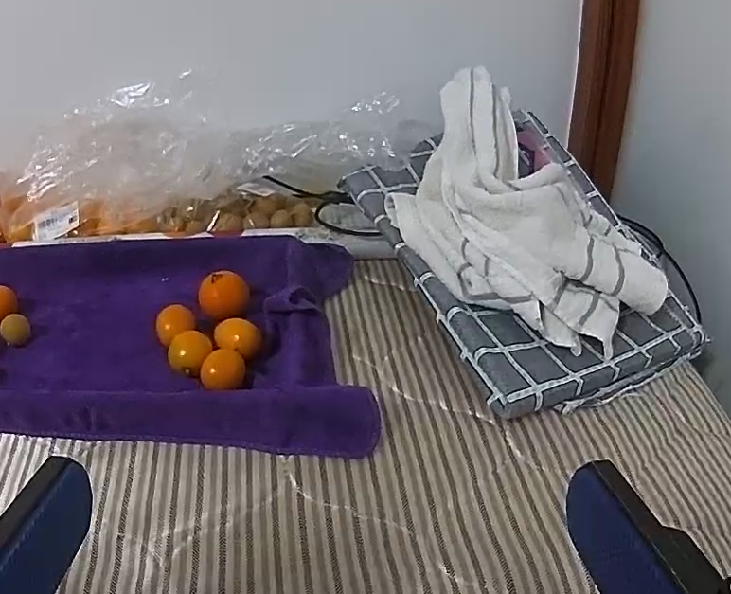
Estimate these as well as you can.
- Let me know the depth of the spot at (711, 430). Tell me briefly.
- 39.4 centimeters from the camera.
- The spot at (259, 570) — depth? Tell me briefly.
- About 29.7 centimeters.
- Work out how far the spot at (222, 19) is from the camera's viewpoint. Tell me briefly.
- Roughly 57.0 centimeters.
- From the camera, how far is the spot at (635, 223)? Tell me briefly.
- 65.3 centimeters, roughly.
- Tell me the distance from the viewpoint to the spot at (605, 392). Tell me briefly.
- Somewhere near 41.4 centimeters.
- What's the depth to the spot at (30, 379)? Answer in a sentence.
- I'd say 40.2 centimeters.
